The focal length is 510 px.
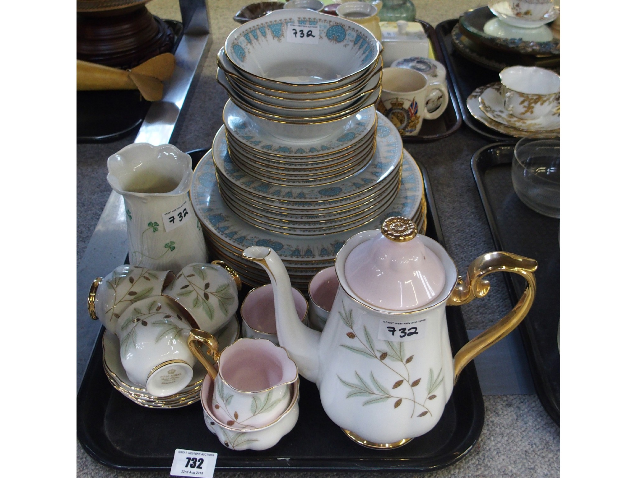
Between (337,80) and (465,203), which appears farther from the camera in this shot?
(465,203)

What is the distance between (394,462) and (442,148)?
661 millimetres

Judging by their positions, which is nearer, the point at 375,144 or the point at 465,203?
the point at 375,144

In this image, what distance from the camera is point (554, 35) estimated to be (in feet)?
3.83

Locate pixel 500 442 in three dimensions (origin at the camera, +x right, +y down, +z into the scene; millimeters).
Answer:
(203, 227, 568)

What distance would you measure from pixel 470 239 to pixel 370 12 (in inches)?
22.6

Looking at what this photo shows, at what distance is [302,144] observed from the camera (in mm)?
620

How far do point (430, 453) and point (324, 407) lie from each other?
0.13 metres

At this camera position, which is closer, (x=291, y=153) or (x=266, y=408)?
(x=266, y=408)

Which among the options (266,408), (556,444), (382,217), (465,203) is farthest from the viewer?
(465,203)

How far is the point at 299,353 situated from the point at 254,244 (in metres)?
0.20

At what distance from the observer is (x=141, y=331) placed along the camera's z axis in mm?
509

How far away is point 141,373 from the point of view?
500 mm

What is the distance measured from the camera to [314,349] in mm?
482

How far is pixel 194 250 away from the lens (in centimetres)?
63

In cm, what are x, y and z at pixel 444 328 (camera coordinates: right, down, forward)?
(11, 8, 44)

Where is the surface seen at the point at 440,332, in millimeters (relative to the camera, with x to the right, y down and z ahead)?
(104, 80, 434)

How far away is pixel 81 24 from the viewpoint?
1104mm

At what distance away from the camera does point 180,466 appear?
521 millimetres

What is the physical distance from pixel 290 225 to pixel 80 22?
0.80 metres

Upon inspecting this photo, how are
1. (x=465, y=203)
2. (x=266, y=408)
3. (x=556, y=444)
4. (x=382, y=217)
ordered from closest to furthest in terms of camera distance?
(x=266, y=408) → (x=556, y=444) → (x=382, y=217) → (x=465, y=203)

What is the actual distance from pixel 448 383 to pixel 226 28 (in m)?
1.31

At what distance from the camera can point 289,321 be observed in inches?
19.1
